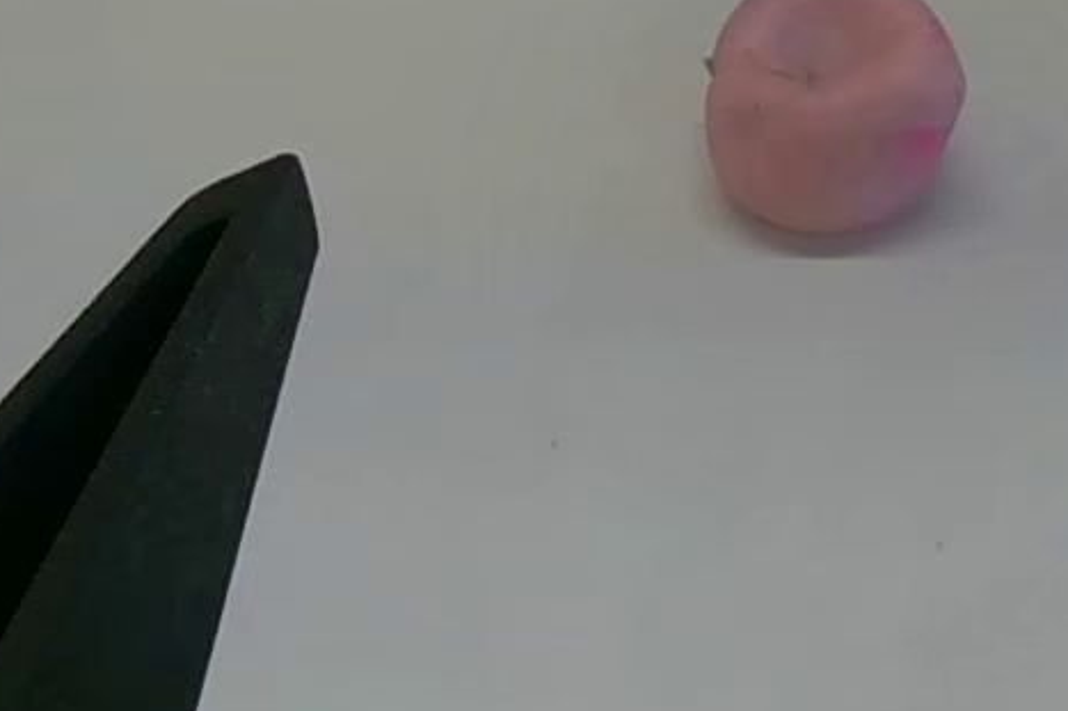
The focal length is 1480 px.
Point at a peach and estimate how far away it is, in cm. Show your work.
Position in the image: (840, 81)
Edges: (714, 56), (944, 145)
Apparent span = sqrt((944 - 714)^2 + (145 - 56)^2) = 247 px
Actual span: about 5.5 cm
Depth = focal length * actual span / apparent span = 1480 * 5.5 / 247 = 33.0 cm
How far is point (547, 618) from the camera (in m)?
0.273
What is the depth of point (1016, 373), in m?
0.315
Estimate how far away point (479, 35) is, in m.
0.404
